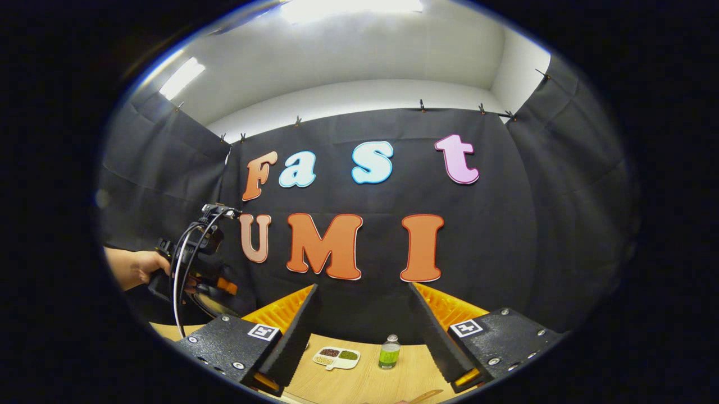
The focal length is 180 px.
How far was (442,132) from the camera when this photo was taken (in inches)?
30.25

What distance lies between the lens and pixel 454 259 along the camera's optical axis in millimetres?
608

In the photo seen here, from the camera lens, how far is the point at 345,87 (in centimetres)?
190.0

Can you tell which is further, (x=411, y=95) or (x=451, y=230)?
(x=411, y=95)

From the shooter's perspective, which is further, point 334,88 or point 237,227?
point 334,88

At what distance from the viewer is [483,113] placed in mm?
751

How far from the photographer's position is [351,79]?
6.301 feet

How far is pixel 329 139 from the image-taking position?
89.8 centimetres

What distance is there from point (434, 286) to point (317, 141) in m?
0.977

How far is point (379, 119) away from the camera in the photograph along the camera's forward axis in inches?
34.27

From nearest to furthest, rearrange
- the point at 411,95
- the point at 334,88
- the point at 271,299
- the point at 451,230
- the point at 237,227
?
1. the point at 451,230
2. the point at 271,299
3. the point at 237,227
4. the point at 411,95
5. the point at 334,88

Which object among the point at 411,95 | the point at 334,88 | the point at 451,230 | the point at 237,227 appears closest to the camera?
the point at 451,230

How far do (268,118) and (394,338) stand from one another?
2.775 m

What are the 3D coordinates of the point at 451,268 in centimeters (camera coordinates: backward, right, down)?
(-60.1, 35.3, 28.0)

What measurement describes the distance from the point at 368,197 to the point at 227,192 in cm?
94.7

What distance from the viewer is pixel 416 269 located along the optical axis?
2.080ft

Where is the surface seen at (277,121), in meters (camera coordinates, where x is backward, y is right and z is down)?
(-1.889, -1.069, -1.221)

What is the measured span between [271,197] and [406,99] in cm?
185.5

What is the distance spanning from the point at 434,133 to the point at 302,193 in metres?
0.737

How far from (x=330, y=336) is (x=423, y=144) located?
113.9cm

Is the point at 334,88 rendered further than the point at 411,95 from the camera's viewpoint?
Yes

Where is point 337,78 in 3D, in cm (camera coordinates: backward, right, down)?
(-188.5, -32.4, -200.4)

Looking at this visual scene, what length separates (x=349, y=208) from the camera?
0.761 m
